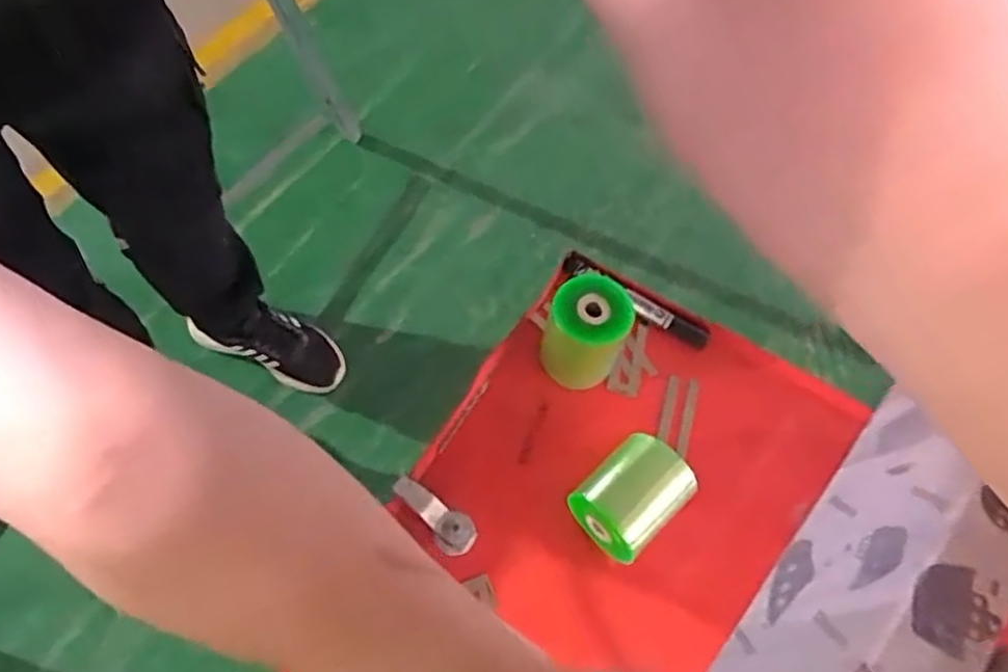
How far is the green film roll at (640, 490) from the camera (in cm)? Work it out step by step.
Opposite edges: (677, 452), (590, 538)
Physical span ≈ 8.8 cm
Span in pixels = √((677 − 590)² + (538 − 452)²) = 122 px
Focal length ≈ 700 px
Distance = focal length × physical span ÷ span in pixels = 700 × 8.8 ÷ 122 = 50.5 cm
